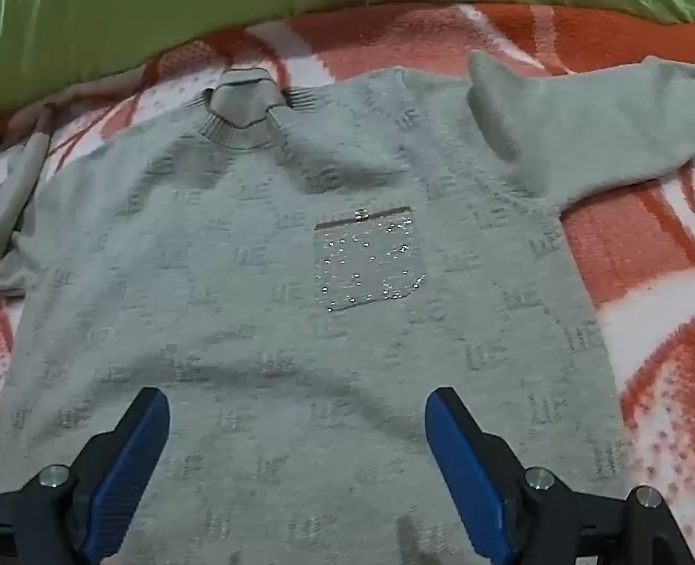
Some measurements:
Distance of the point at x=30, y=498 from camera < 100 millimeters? Yes
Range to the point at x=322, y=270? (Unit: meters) Roughly 0.306 meters
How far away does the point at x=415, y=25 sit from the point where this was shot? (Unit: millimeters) Roughly 406 millimeters
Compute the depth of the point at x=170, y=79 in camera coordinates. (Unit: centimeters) Roughly 46.5 centimeters
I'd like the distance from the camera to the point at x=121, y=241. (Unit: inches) Roughly 13.5 inches
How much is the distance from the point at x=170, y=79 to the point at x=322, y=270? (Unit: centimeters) Roughly 36.7 centimeters
